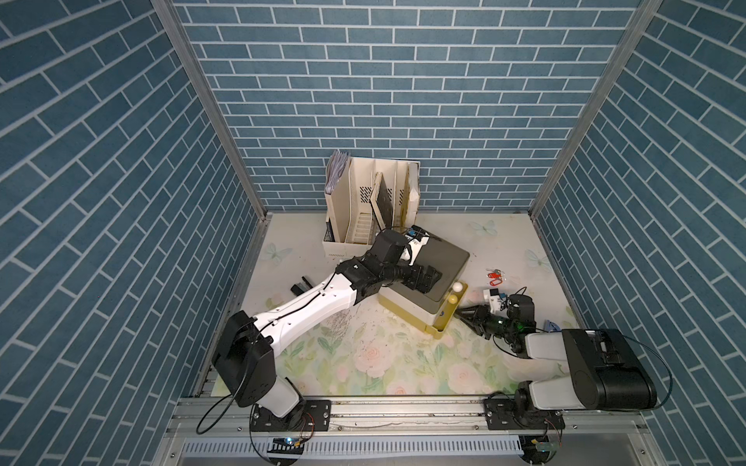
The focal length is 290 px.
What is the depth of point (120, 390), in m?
0.604
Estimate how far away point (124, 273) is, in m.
0.608
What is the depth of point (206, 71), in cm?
83.7
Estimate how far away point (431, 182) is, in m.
1.147
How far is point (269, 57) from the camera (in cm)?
80.9
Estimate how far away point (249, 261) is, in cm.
111.7
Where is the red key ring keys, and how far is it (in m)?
(496, 274), 1.049 m
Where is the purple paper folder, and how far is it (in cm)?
(337, 162), 96.5 cm
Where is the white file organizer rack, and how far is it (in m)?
(370, 196), 0.993 m
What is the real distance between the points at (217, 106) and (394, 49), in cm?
58.1
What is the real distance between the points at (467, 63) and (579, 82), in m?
0.352
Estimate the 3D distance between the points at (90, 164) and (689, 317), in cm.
126.7
